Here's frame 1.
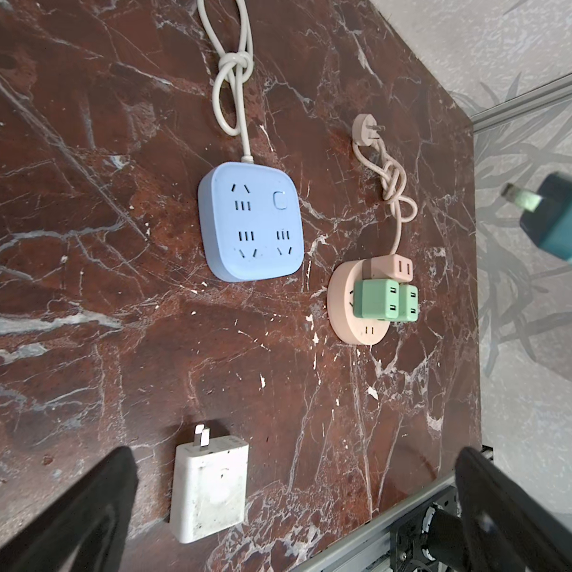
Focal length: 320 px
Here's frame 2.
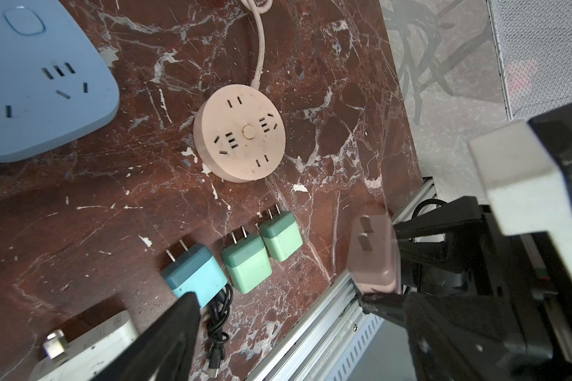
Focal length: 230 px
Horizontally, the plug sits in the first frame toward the right.
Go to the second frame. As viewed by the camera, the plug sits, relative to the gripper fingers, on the left.
